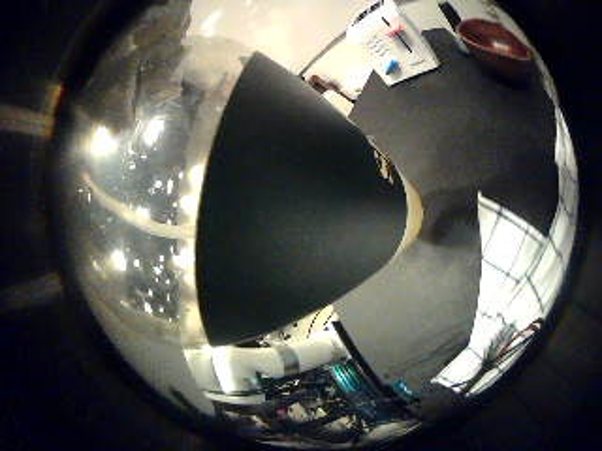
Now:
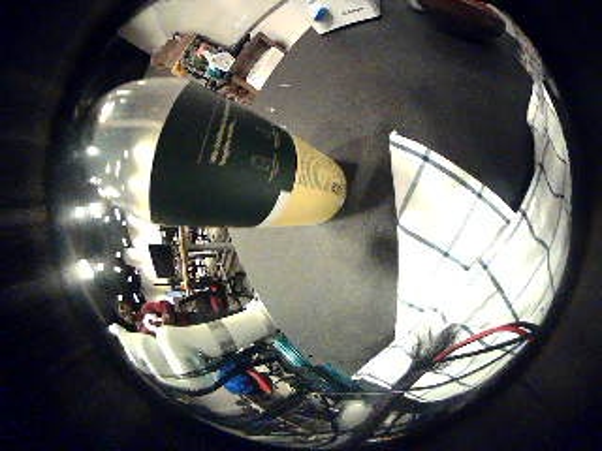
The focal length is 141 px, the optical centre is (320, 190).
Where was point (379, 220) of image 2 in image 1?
[467, 257]
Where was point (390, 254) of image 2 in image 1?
[473, 280]
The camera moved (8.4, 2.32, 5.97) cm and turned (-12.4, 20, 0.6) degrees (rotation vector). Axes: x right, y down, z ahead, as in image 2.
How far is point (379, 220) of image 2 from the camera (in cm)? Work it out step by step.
In image 1: (467, 257)
Lens distortion: too large to triangulate
Estimated depth ≈ 12.9 cm
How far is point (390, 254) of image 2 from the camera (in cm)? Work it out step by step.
In image 1: (473, 280)
Lens distortion: too large to triangulate
Estimated depth ≈ 11.7 cm
